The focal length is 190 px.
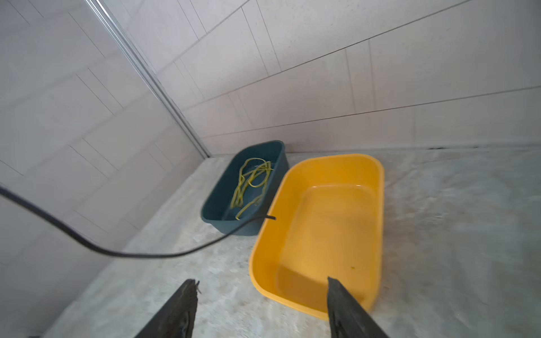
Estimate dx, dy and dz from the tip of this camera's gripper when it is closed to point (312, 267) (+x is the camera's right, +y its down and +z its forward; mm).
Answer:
(81, 73, 199)

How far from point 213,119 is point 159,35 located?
25.8 centimetres

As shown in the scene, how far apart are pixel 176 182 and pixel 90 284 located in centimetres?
40.5

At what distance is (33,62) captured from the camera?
507 mm

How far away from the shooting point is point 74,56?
1.834ft

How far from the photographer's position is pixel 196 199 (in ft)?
2.01

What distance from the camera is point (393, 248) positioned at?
0.27 meters

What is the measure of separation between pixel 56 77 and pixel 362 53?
784 millimetres

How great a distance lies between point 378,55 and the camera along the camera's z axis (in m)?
0.32

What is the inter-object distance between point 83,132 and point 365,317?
80.0cm

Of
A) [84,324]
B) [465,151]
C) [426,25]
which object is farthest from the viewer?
[84,324]

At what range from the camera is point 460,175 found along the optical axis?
0.29 meters

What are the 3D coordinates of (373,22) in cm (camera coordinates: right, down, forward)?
(17.5, -23.1, 29.6)

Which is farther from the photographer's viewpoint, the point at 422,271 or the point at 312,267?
the point at 312,267

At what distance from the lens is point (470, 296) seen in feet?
0.66

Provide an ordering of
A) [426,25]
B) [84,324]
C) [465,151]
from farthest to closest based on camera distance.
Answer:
[84,324]
[465,151]
[426,25]

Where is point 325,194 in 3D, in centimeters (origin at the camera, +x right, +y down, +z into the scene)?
(12.8, 2.4, 37.7)

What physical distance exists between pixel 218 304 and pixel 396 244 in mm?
295

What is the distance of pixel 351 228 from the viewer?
12.08 inches

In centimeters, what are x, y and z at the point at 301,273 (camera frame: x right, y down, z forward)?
(6.4, 13.2, 29.5)

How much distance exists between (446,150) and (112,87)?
0.90 meters

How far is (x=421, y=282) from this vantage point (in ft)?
0.74

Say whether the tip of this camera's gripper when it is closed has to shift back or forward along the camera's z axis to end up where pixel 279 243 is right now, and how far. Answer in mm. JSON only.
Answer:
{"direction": "forward", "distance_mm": 236}

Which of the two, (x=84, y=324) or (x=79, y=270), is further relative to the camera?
(x=79, y=270)

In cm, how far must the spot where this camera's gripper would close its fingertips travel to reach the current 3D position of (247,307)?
24.9

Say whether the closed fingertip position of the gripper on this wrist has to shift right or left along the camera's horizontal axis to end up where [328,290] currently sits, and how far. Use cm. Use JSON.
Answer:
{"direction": "right", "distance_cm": 3.3}
